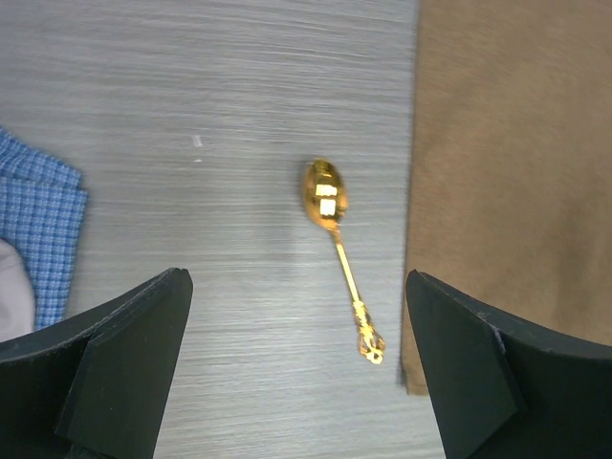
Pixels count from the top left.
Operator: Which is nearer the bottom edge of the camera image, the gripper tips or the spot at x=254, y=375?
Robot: The spot at x=254, y=375 is nearer the bottom of the camera image than the gripper tips.
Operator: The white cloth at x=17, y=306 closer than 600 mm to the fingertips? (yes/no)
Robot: yes
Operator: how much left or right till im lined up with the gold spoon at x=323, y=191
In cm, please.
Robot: That's 1.9 cm right.
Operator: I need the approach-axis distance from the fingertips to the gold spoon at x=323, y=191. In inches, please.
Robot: The gold spoon at x=323, y=191 is 6.2 in ahead.
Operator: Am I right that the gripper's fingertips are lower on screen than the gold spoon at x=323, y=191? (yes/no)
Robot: Yes.
